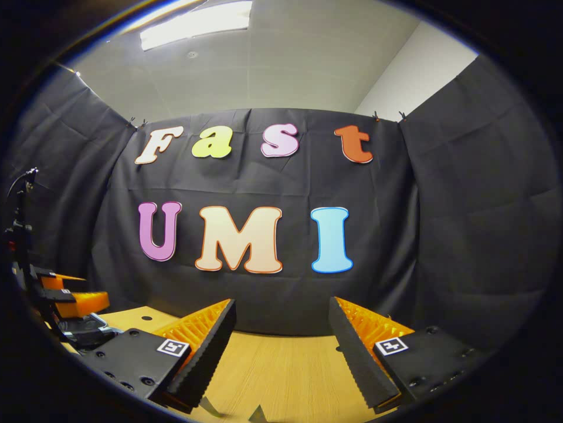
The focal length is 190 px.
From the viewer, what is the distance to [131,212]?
2.375 feet

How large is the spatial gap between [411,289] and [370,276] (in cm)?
27.8

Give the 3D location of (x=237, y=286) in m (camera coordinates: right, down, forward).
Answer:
(-0.170, 0.330, 0.658)

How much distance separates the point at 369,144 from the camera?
0.906 meters

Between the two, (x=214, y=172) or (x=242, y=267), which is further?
(x=214, y=172)

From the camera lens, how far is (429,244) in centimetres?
67.2

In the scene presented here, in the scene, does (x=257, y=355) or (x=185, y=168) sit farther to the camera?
(x=185, y=168)

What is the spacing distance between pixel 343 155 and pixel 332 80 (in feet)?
5.164

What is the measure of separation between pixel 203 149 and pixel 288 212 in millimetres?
580

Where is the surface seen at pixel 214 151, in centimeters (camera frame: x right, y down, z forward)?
(-33.6, -34.6, 86.3)

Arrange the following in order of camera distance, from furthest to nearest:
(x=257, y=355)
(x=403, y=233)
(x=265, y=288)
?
(x=403, y=233) → (x=265, y=288) → (x=257, y=355)

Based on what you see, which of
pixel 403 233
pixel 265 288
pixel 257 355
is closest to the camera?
pixel 257 355

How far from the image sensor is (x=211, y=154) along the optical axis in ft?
2.805

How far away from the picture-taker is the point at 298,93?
1.830 m

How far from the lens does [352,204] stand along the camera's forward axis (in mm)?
780

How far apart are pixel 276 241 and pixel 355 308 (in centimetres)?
60.2

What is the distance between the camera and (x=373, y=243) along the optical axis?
28.24 inches

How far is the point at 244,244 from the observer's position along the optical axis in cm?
70.5

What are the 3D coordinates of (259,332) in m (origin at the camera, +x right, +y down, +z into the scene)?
(-0.092, 0.557, 0.614)

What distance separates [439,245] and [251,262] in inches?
32.85

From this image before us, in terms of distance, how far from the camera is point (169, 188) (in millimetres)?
776

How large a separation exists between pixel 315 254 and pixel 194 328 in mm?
647
